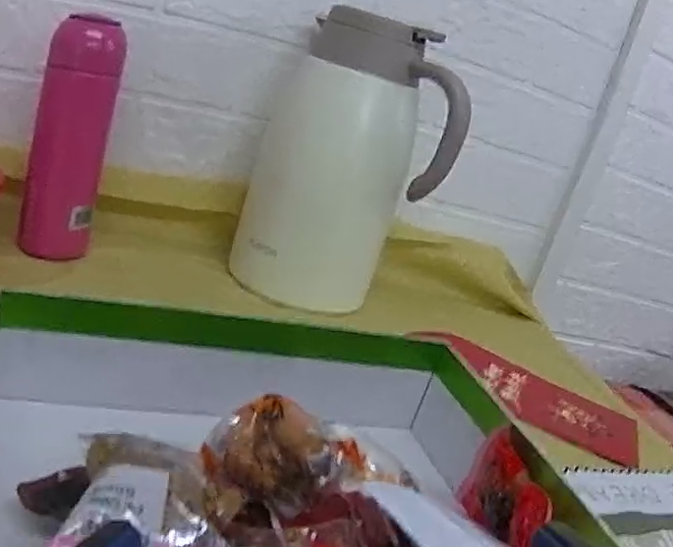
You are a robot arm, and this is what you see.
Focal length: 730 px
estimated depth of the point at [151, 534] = 0.245 m
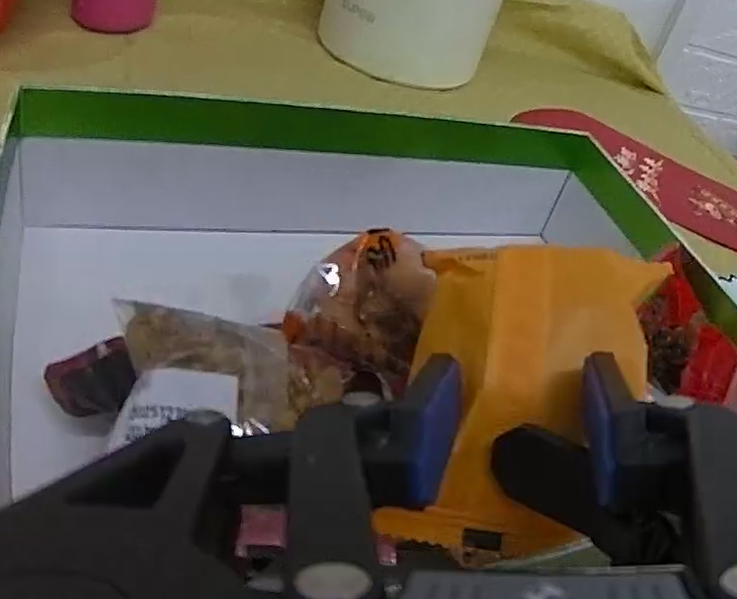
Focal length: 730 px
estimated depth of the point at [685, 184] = 0.516 m
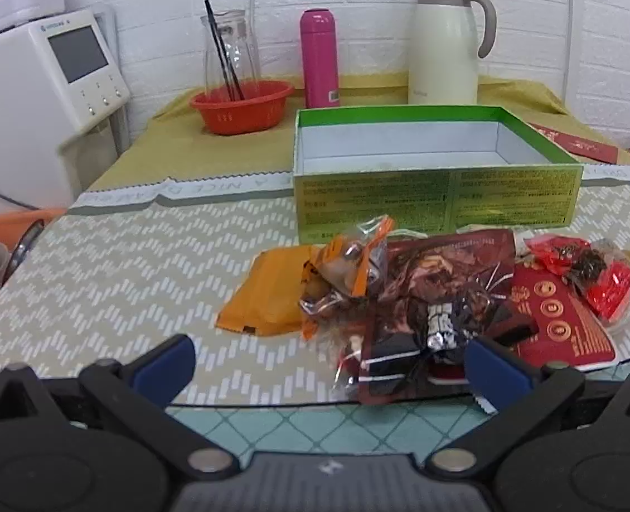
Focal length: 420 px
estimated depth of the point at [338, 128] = 0.533 m
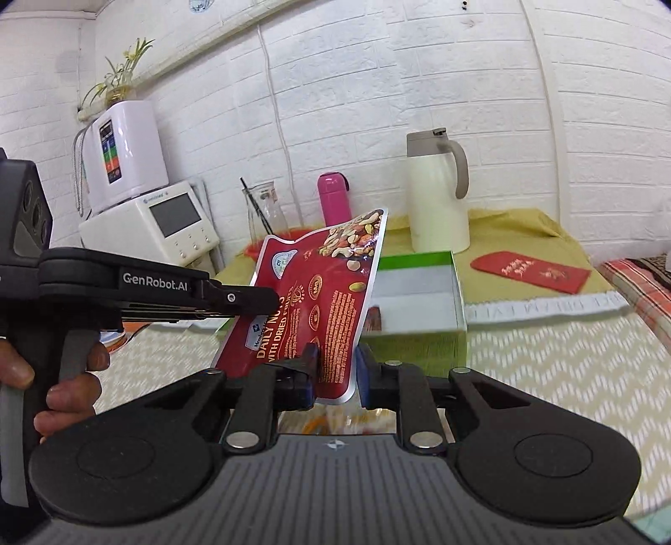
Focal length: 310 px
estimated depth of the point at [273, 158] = 0.798 m
